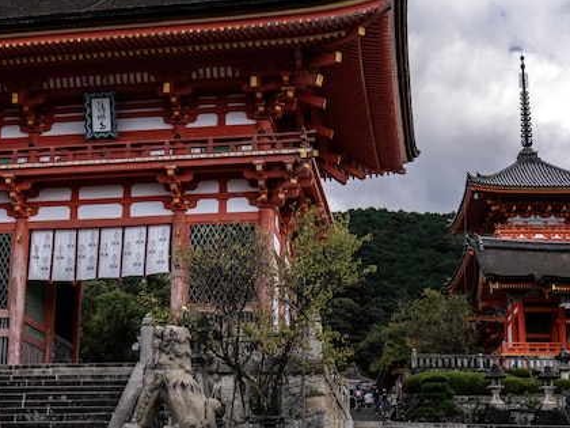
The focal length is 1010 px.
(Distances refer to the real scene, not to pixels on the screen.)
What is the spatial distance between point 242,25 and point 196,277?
5.69 m

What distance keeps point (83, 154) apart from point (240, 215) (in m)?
4.14

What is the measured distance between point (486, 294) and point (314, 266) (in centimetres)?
2298

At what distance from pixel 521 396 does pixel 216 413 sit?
19.1 m

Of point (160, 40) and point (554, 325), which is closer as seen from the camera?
point (160, 40)

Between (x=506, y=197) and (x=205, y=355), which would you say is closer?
(x=205, y=355)

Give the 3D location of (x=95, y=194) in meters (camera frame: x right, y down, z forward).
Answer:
(-4.61, -0.46, 24.36)

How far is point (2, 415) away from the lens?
18.3 m

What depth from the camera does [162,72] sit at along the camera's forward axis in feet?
79.4

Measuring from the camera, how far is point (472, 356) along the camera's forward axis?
1315 inches

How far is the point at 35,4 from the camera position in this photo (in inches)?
1110

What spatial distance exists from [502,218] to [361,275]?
91.5ft

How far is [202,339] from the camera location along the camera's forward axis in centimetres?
1996

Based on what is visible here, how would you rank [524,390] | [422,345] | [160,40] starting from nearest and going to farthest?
1. [160,40]
2. [524,390]
3. [422,345]

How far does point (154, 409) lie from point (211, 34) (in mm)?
11471

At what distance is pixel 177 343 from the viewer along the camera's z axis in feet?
43.6

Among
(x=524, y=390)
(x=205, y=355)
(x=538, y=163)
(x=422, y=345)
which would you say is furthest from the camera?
(x=538, y=163)

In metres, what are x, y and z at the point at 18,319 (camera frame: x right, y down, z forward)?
(-6.23, 2.47, 23.35)

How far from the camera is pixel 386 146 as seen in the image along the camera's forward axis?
30.2 m

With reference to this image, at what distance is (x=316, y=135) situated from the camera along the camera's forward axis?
2736 cm

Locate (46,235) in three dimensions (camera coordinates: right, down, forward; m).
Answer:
(-5.76, 0.53, 24.16)

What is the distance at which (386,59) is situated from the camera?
24580 mm

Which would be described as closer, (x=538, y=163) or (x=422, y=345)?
(x=422, y=345)
